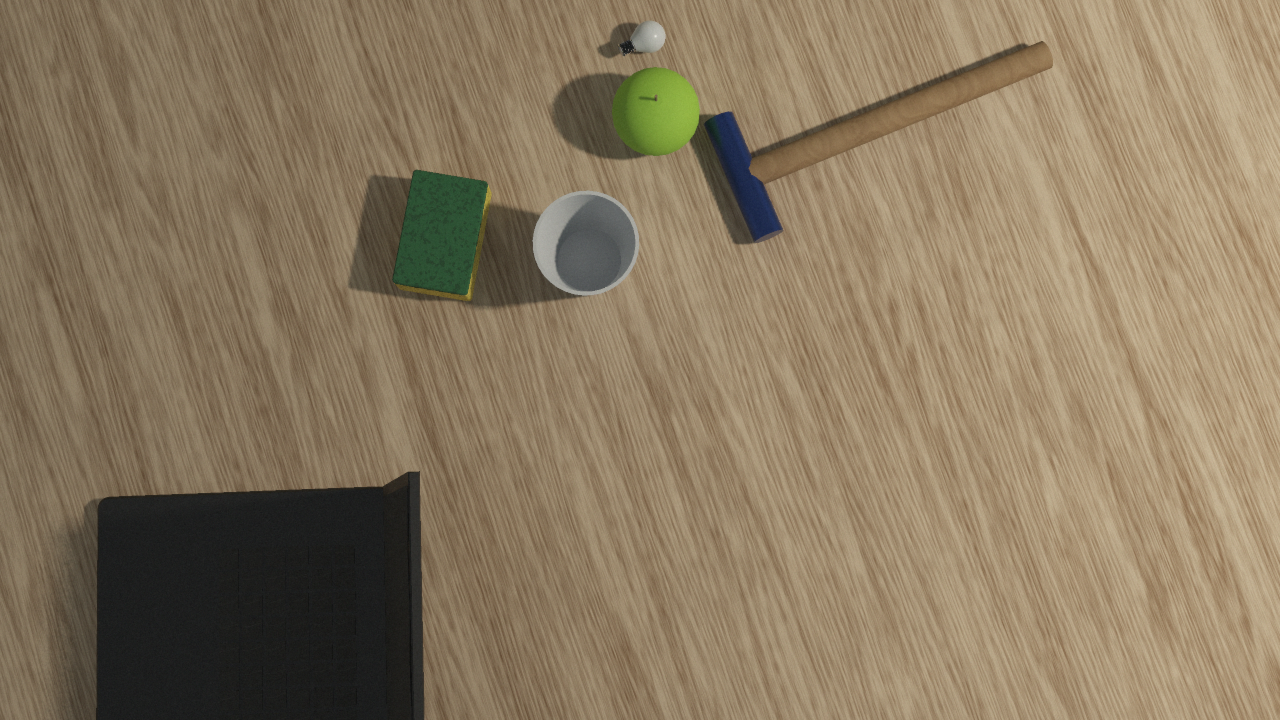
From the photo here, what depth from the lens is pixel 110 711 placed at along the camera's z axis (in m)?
1.193

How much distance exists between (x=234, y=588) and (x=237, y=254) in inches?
11.03

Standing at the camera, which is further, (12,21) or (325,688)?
(12,21)

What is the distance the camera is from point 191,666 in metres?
1.197

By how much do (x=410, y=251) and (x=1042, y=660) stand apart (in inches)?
24.29

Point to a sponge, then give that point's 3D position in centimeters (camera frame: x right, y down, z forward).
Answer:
(442, 235), at (-16.3, -10.3, 121.5)

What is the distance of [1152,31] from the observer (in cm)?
127.1

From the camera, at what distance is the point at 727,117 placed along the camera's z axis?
4.059 ft

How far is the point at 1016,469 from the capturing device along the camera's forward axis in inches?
48.24

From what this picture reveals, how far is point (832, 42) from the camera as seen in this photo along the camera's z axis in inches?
50.03

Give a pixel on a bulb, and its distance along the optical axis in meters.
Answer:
[644, 39], 1.246 meters

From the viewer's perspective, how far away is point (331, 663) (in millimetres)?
1196

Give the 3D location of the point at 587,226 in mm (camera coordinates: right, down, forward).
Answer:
(-44, -112, 1241)

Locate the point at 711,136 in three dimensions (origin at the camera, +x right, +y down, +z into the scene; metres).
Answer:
(0.060, -0.188, 1.242)

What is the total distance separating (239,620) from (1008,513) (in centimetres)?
63.7

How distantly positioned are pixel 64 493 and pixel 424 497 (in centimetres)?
30.0

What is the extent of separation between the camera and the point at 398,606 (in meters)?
1.077
